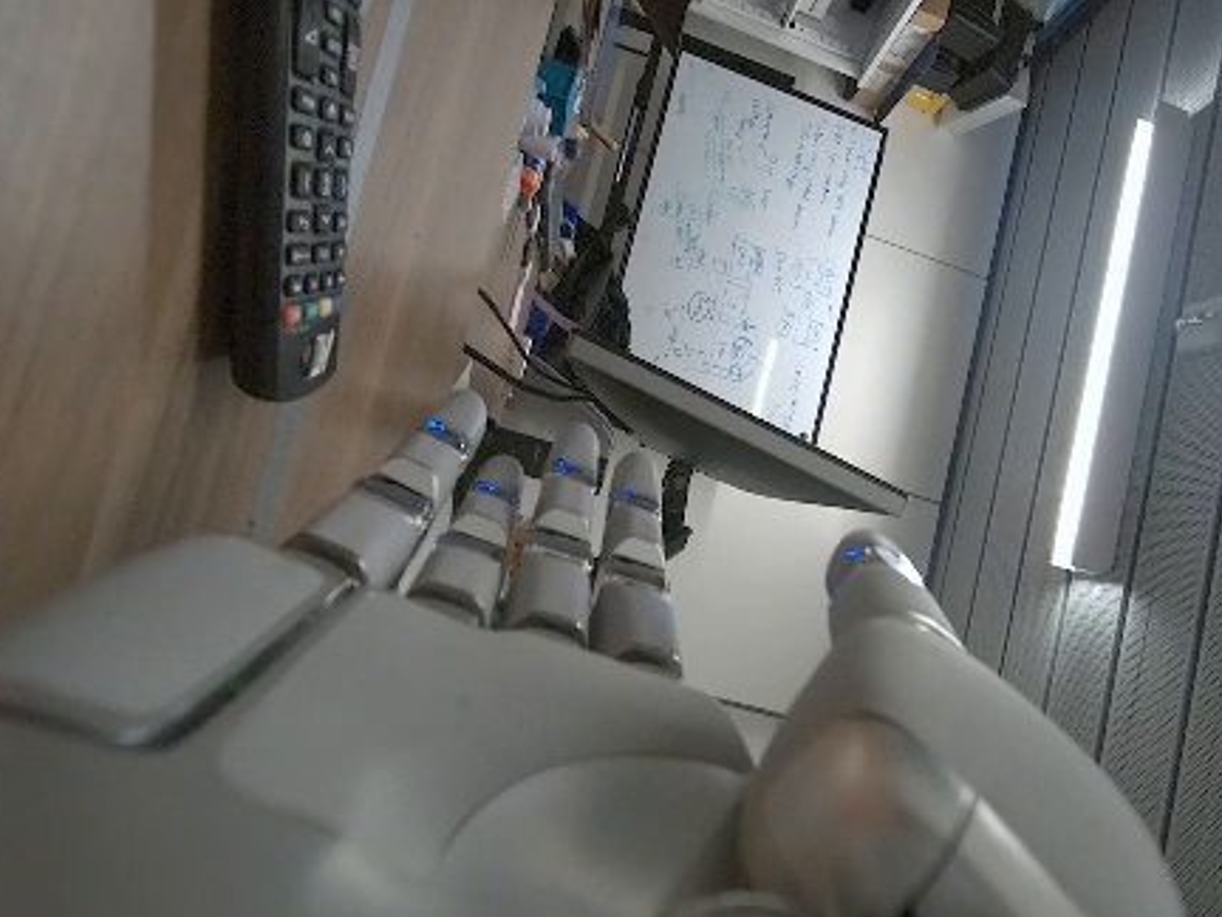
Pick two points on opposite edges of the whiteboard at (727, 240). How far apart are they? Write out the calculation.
Real size ≈ 75.4 cm
Opposite edges: (640, 218), (854, 272)
Apparent size = sqrt((854 - 640)^2 + (272 - 218)^2) = 221 px
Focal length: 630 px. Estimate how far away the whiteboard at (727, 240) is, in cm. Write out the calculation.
Depth = focal length * real size / apparent size = 630 * 75.4 / 221 = 214.9 cm
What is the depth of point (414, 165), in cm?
31.6
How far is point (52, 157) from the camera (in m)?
0.13
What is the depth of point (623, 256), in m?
2.03
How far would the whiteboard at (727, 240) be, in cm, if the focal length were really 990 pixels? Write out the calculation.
Depth = focal length * real size / apparent size = 990 * 75.4 / 221 = 337.8 cm
